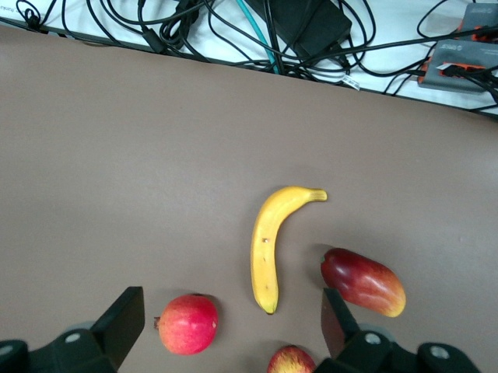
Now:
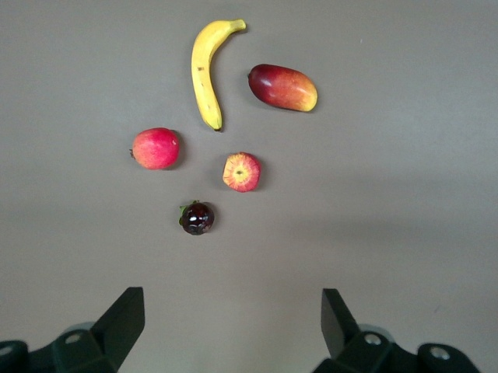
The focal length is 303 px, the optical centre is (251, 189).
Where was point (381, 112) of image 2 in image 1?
[482, 330]
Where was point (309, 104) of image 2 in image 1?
[395, 309]
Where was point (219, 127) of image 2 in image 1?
[273, 311]
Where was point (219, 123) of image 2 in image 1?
[274, 308]
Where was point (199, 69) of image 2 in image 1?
[264, 240]
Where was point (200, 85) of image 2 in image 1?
[261, 259]
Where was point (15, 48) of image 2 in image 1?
[56, 164]
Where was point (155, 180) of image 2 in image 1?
[175, 354]
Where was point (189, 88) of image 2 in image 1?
[244, 250]
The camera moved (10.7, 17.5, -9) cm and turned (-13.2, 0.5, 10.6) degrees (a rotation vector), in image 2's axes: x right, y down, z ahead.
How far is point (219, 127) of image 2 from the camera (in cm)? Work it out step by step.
Same point in image 1: (273, 311)
Lens distortion: small
Without the rotation = (273, 311) rotated by (13.2, -0.5, -10.6) degrees = (284, 230)
Disparity in y = 230 - 127 = 103 px
Pixels from centre = 230 - 189 = 41 px
Depth = (focal length * move down - pixels from centre * move ahead) / disparity = (303 * 17.5 - 41 * (-9)) / 103 = (5302.5 - (-369)) / 103 = 5671.5 / 103 = 55.1 cm
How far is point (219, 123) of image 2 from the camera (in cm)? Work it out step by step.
Same point in image 1: (274, 308)
Lens distortion: small
Without the rotation = (274, 308) rotated by (13.2, -0.5, -10.6) degrees = (284, 228)
Disparity in y = 228 - 123 = 105 px
Pixels from centre = 228 - 189 = 39 px
Depth = (focal length * move down - pixels from centre * move ahead) / disparity = (303 * 17.5 - 39 * (-9)) / 105 = (5302.5 - (-351)) / 105 = 5653.5 / 105 = 53.8 cm
